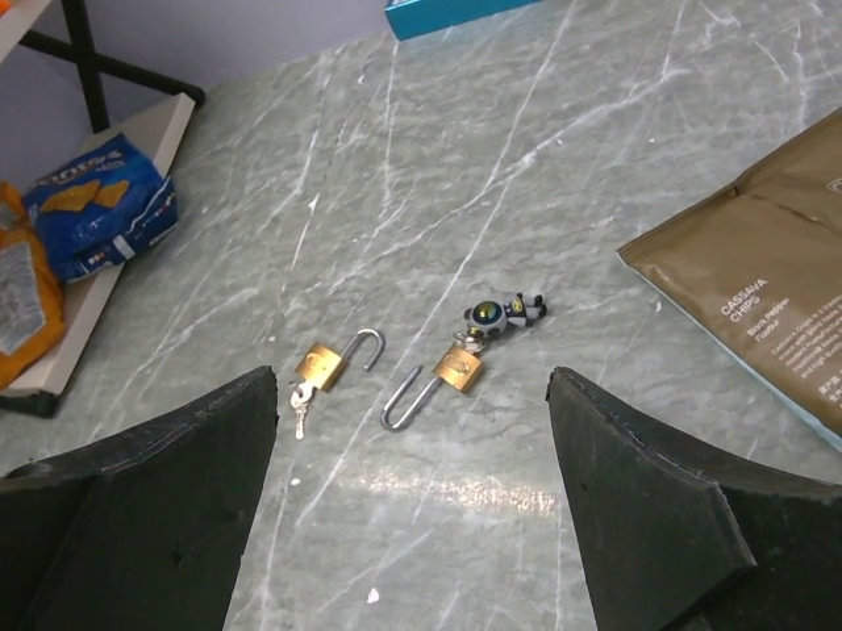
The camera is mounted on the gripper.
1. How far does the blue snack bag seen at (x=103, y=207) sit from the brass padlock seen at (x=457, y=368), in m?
About 0.487 m apart.
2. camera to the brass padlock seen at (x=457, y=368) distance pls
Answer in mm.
Depth: 370 mm.
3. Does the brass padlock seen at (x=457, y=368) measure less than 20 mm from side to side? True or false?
false
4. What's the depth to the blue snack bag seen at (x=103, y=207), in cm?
That's 59.5 cm.
